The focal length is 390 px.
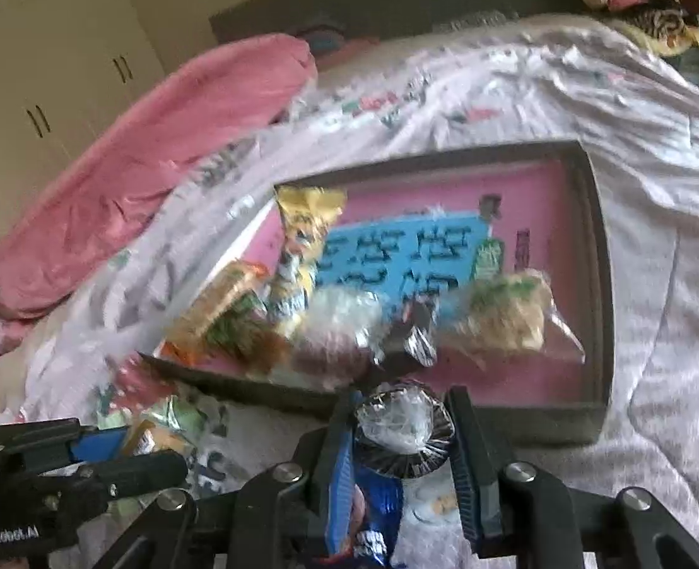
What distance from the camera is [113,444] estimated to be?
16.9 centimetres

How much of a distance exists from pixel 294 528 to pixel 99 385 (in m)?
0.333

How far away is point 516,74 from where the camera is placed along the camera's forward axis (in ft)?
1.763

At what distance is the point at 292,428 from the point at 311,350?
0.156 ft

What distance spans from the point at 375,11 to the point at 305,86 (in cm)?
120.8

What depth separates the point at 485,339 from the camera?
0.503ft

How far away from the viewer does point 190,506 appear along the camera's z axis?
70mm

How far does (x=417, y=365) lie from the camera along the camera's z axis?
0.488ft

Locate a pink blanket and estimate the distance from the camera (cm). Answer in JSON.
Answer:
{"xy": [158, 160], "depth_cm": 70.3}

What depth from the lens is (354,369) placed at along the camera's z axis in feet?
0.601

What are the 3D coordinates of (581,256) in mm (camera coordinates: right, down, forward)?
(133, -17, 194)

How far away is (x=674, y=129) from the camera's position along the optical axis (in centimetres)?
24.6

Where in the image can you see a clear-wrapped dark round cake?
[404, 429]

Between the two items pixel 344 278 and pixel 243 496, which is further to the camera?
pixel 344 278

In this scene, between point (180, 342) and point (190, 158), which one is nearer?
point (180, 342)

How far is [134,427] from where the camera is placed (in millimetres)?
170

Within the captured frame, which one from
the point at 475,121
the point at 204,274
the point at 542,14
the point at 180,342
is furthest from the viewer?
the point at 542,14

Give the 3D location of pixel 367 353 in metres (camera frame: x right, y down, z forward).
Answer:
(0.008, 0.033, 0.182)

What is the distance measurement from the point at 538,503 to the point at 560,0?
2.096 m
